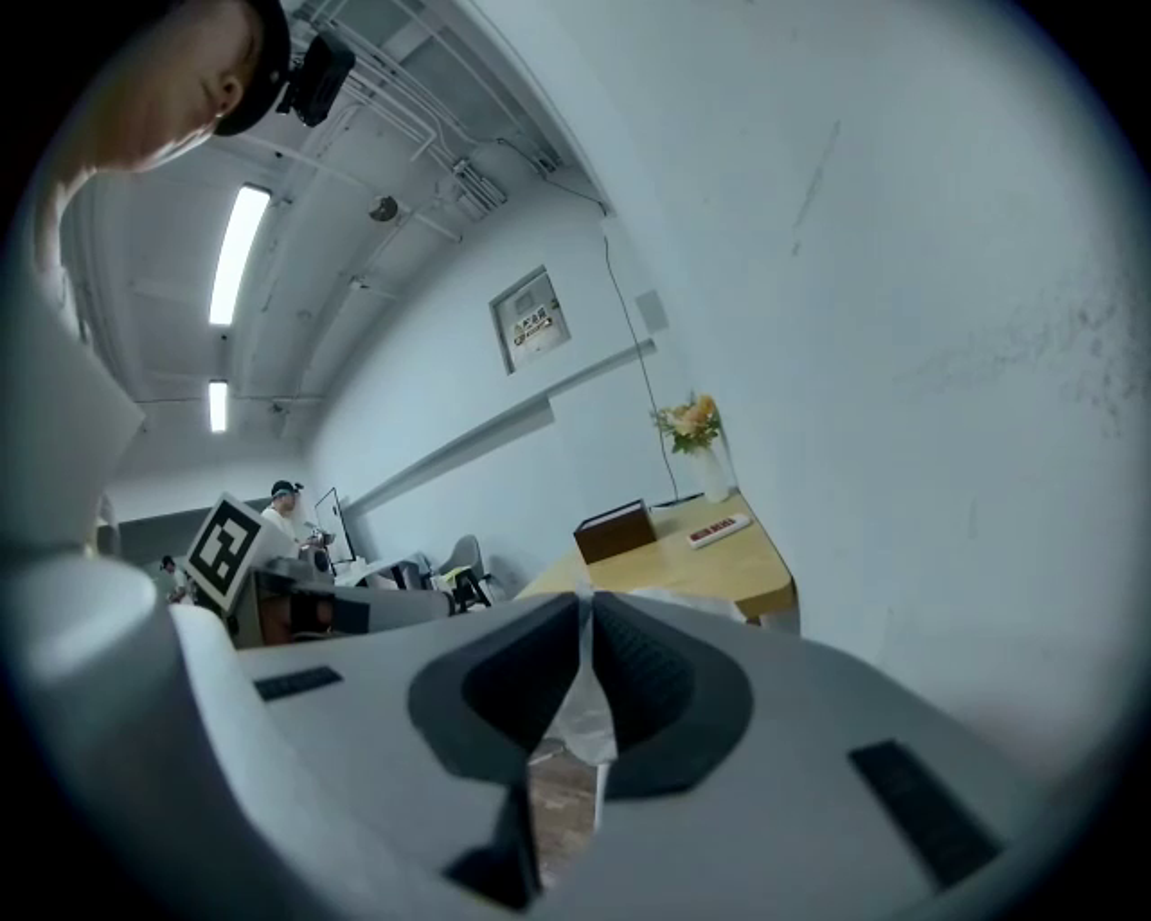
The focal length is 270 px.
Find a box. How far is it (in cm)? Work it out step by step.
Position in the image: (619, 531)
Edges: (577, 546), (649, 519)
Size in pixels = √((649 − 577)² + (546 − 519)²) = 77 px
Physical size ≈ 20.5 cm
Distance from the camera = focal length × physical size ÷ size in pixels = 270 × 20.5 ÷ 77 = 71.9 cm
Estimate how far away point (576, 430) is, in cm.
150.1
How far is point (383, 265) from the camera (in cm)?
172.9
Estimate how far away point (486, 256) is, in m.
1.636
